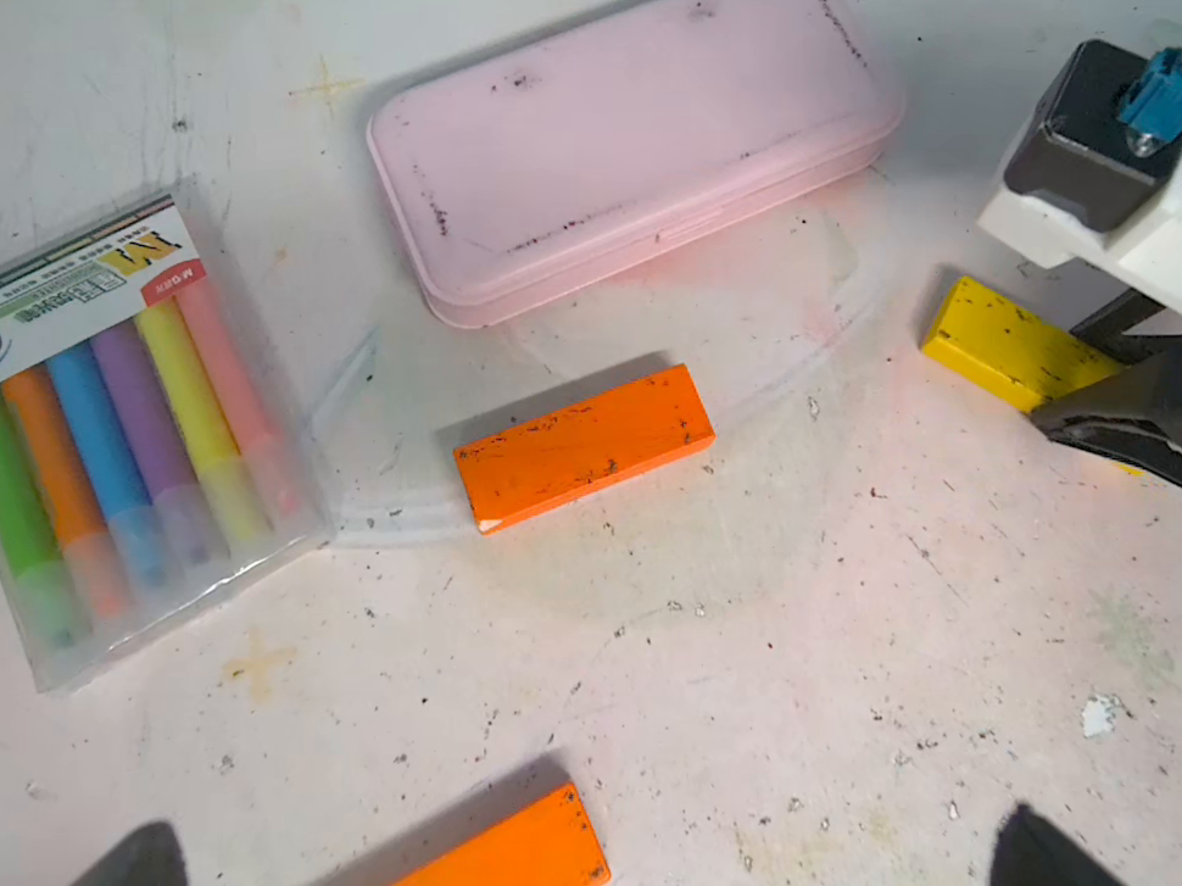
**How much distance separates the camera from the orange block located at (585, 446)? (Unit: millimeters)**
The camera is 286 millimeters from the orange block located at (585, 446).

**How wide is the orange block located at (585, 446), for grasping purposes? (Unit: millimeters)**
The orange block located at (585, 446): about 30 millimeters.

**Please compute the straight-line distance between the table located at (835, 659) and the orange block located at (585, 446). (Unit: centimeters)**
Looks like 10.9 centimeters.

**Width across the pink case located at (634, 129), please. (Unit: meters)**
Approximately 0.095 meters.

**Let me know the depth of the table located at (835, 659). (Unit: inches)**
The table located at (835, 659) sits about 11.1 inches away.

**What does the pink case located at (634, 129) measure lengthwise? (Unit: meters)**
0.192 meters, roughly.

